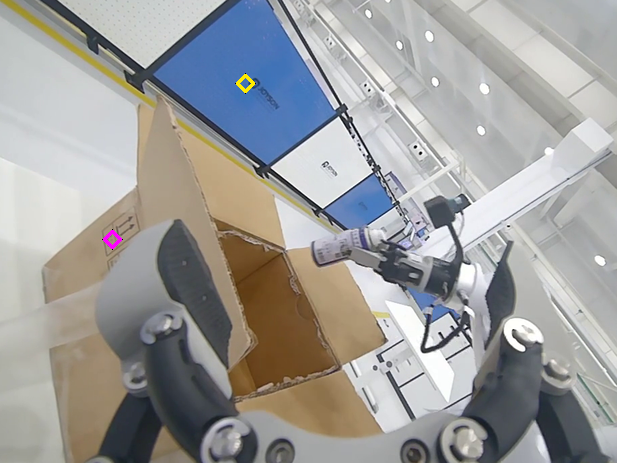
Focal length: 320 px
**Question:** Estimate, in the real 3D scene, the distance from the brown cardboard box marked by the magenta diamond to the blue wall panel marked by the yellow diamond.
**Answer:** 2.48 m

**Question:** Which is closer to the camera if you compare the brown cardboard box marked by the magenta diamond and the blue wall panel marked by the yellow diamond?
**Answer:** The brown cardboard box

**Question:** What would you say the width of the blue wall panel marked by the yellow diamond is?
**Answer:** 0.93 m

